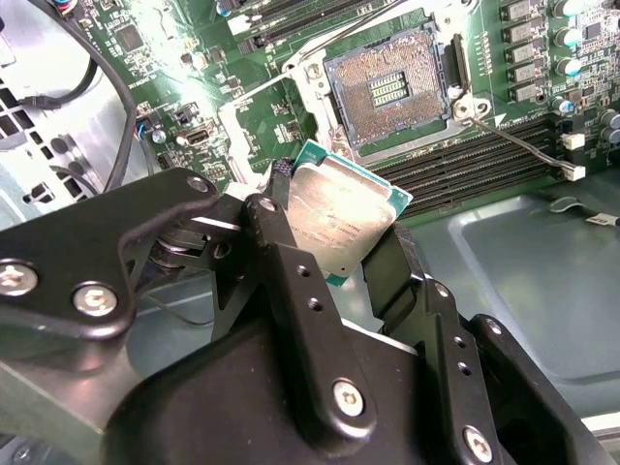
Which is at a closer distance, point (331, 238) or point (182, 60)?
point (331, 238)

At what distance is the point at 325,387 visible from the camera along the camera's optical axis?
6.5 cm

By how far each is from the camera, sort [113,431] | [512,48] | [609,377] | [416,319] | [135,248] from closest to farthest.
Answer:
[113,431] → [135,248] → [416,319] → [609,377] → [512,48]

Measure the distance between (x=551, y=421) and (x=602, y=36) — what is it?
206mm

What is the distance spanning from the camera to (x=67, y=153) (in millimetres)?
243

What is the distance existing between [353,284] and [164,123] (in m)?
0.147

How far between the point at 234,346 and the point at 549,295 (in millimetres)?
167

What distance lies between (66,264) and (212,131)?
0.171 metres

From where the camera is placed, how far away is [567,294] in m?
0.177

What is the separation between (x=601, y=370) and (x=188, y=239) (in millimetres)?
158

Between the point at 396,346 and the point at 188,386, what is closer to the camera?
the point at 188,386

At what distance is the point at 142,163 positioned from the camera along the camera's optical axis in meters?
0.250

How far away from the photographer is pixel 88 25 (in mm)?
198

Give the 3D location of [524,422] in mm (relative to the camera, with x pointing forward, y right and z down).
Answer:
(88, 50, 45)

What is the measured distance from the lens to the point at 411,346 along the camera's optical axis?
10.3cm

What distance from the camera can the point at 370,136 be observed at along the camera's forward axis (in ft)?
0.729

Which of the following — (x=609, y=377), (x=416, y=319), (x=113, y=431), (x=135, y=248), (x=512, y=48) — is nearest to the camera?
(x=113, y=431)

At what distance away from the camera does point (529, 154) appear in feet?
0.743

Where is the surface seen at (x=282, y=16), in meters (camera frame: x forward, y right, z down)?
(0.192, -0.013, -0.107)

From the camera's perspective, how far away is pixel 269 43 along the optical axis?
0.200m

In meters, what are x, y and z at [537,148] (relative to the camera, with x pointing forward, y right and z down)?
(0.224, 0.134, -0.048)

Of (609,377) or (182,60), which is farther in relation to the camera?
(182,60)

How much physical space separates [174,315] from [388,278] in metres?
0.185
